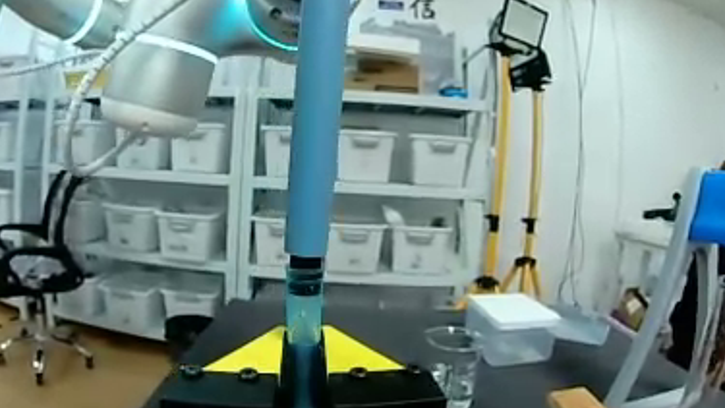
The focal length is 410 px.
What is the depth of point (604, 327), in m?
0.460
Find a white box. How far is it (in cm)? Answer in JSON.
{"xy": [441, 155], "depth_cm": 180.2}
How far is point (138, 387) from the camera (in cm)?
155.2
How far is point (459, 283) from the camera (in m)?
1.817
